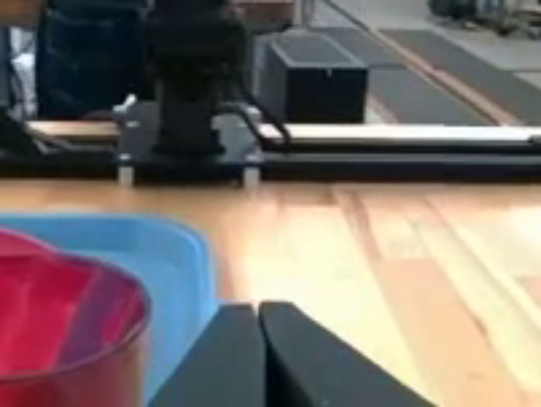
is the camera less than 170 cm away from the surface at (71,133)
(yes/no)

yes

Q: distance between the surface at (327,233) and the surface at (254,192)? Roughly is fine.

9 cm

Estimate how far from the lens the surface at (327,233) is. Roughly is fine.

67 cm

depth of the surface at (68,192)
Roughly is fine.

73 cm

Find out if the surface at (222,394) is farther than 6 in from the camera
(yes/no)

no

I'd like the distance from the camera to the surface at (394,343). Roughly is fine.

53 cm

